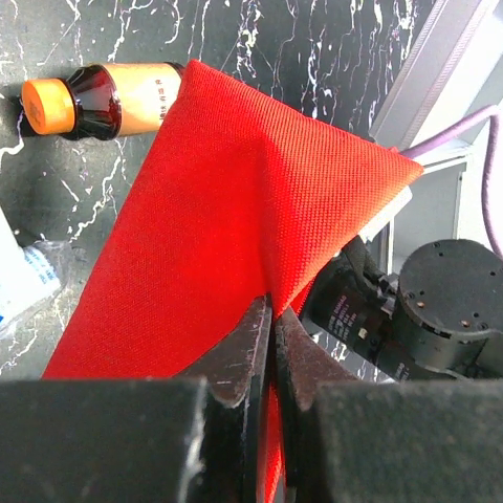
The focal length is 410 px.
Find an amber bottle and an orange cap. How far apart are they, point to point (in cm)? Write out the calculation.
Amber bottle: at (107, 102), depth: about 23.2 cm
Orange cap: at (46, 96), depth: about 21.4 cm
Difference in the image plane: about 2.5 cm
Depth difference = 23.2 - 21.4 = 1.8 cm
Straight-line distance = sqrt(difference in the image plane^2 + depth difference^2) = sqrt(2.5^2 + 1.8^2) = 3.1 cm
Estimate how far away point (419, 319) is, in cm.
20.1
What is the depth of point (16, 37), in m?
0.228
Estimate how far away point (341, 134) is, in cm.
16.1
